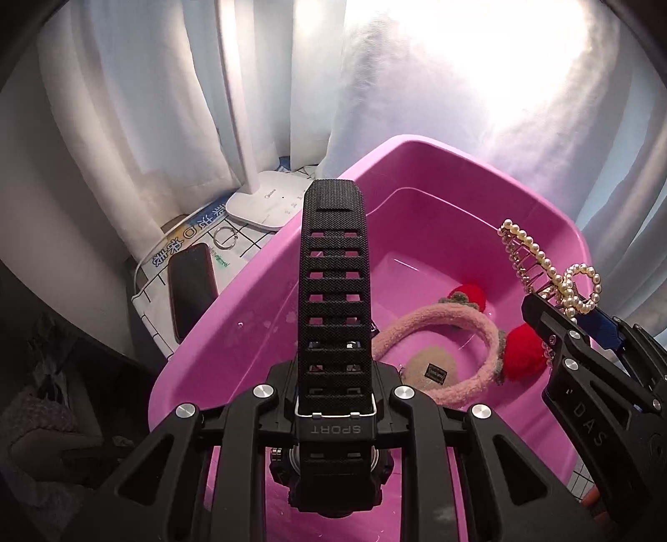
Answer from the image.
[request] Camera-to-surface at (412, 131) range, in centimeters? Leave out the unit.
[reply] 29.6
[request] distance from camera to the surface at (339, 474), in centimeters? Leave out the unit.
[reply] 6.5
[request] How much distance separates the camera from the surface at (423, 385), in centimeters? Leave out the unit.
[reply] 24.2
